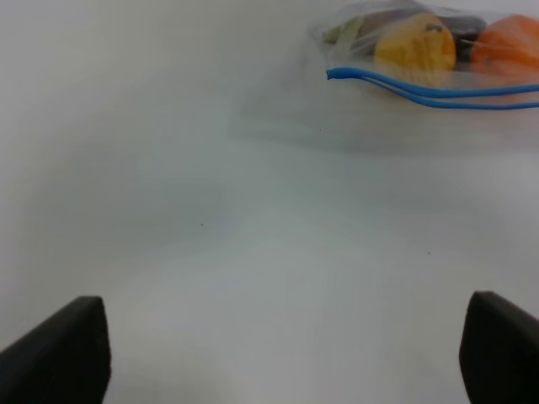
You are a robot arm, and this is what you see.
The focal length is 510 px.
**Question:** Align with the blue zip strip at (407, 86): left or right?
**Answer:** right

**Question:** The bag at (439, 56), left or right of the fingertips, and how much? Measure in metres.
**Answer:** right 0.152 m

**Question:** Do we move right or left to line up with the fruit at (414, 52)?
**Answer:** right

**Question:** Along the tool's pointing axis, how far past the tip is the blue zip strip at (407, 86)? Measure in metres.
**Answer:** 0.396 m

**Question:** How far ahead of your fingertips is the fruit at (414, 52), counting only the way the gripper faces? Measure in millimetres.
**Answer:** 397 mm

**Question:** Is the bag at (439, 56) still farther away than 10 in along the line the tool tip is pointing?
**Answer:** yes

